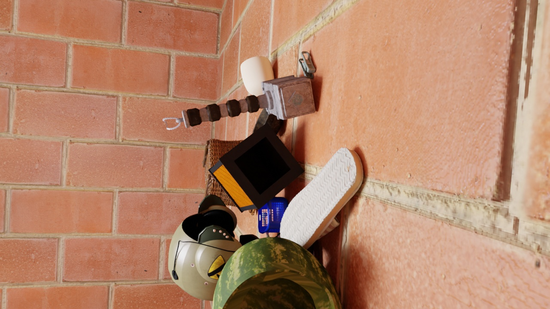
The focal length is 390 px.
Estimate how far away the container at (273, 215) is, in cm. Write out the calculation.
Edges: (276, 196), (264, 233)
True size: about 10.1 cm
Size in pixels = sqrt((276 - 264)^2 + (233 - 196)^2) = 39 px
Distance from the camera = focal length * true size / size in pixels = 390 * 10.1 / 39 = 101.0 cm
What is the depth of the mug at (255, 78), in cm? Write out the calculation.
Edges: (256, 56), (256, 96)
True size: about 12.6 cm
Size in pixels = 96 - 56 = 40 px
Distance from the camera = focal length * true size / size in pixels = 390 * 12.6 / 40 = 122.8 cm
